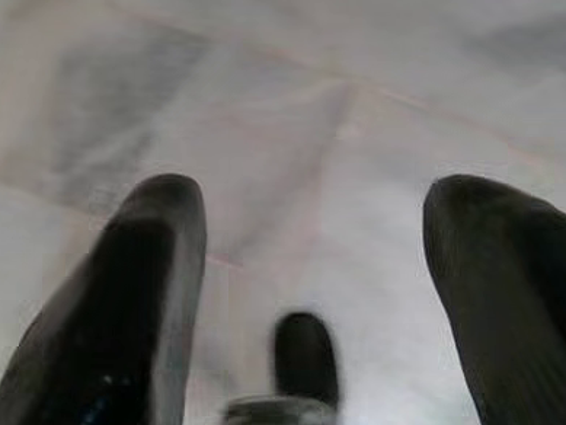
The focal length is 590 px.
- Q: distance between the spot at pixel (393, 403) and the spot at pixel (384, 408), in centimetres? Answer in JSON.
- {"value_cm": 1.0}
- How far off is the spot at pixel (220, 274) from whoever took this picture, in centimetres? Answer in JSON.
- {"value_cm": 65.1}
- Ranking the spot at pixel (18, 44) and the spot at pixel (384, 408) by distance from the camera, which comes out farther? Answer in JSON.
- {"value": "spot at pixel (18, 44)"}
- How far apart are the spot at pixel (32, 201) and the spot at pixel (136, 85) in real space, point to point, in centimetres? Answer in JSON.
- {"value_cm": 18.6}
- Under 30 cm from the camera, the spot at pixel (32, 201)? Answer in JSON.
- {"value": false}
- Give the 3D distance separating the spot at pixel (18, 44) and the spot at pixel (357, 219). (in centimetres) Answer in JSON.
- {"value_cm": 49.7}
